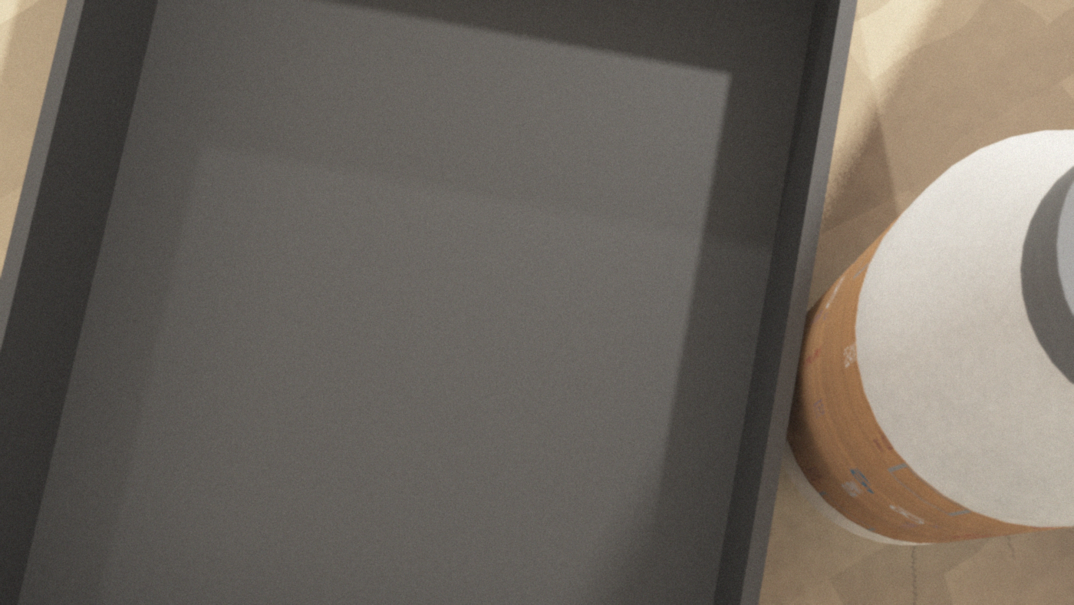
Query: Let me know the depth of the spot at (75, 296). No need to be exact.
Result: 12 inches
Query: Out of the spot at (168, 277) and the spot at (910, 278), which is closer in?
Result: the spot at (910, 278)
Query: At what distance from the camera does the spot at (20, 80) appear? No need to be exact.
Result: 13 inches
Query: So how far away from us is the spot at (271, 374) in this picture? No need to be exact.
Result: 12 inches
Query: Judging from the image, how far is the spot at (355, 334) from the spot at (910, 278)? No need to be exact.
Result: 5 inches
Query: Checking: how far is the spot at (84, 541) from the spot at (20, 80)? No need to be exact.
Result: 3 inches
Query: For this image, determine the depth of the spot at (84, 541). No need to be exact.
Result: 12 inches
